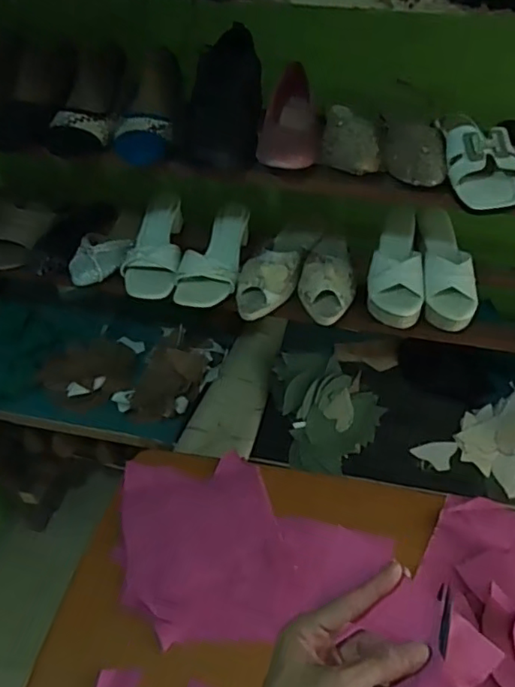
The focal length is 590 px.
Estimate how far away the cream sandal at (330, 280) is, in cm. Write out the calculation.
Edge pixels: (343, 237), (316, 323)
Real span ≈ 14.6 cm
Span in the image = √((343 − 316)² + (323 − 237)²) = 90 px
Distance = focal length × real span / span in the image = 590 × 14.6 / 90 = 95.7 cm
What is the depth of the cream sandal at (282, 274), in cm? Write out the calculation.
Edge pixels: (293, 228), (247, 321)
Real span ≈ 16.9 cm
Span in the image = √((293 − 247)² + (321 − 228)²) = 104 px
Distance = focal length × real span / span in the image = 590 × 16.9 / 104 = 95.9 cm
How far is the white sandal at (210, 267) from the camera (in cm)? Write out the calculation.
Edge pixels: (231, 204), (206, 308)
Real span ≈ 17.6 cm
Span in the image = √((231 − 206)² + (308 − 204)²) = 107 px
Distance = focal length × real span / span in the image = 590 × 17.6 / 107 = 97.0 cm
